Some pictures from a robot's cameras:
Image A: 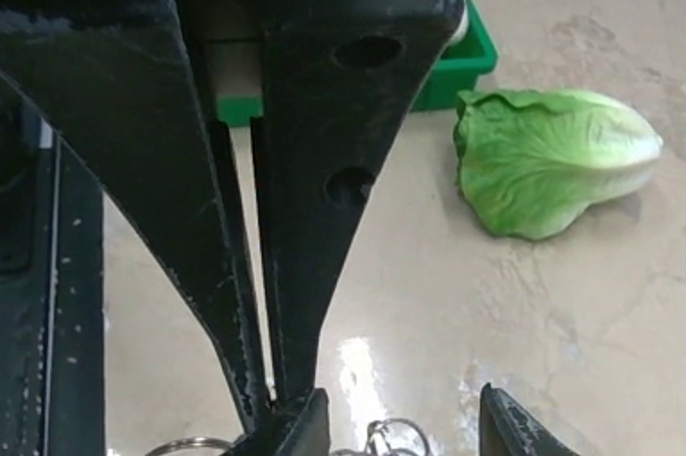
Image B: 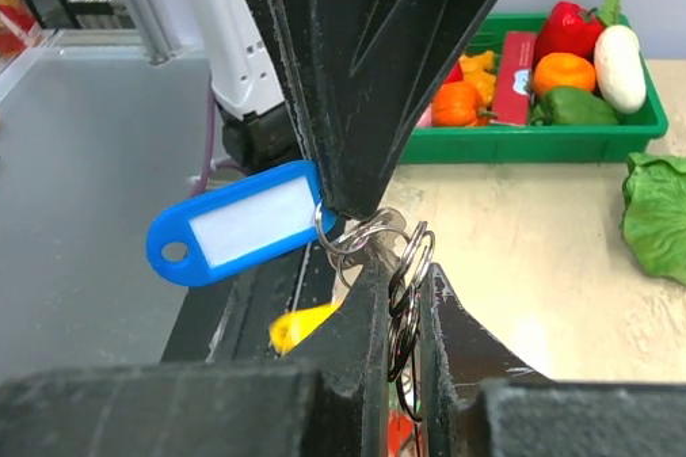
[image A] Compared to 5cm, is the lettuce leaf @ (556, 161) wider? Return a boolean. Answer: true
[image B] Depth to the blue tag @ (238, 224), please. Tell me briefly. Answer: Its depth is about 13.0cm.
